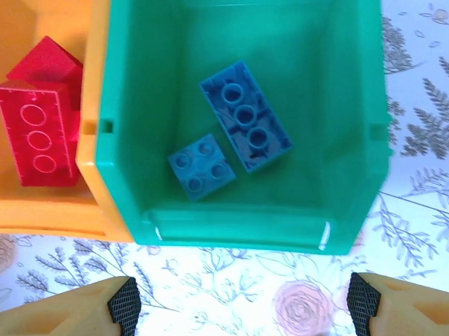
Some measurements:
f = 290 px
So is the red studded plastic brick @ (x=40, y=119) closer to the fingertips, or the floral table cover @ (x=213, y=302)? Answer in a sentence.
In the comparison of the red studded plastic brick @ (x=40, y=119) and the floral table cover, the gripper's nearest is the floral table cover.
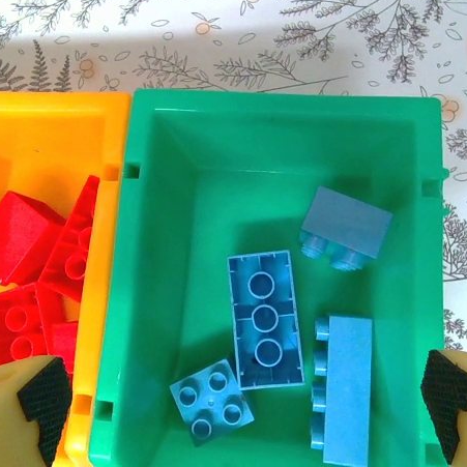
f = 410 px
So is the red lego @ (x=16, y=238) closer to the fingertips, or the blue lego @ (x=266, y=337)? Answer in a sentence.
In the comparison of the red lego @ (x=16, y=238) and the blue lego @ (x=266, y=337), the gripper's nearest is the blue lego.
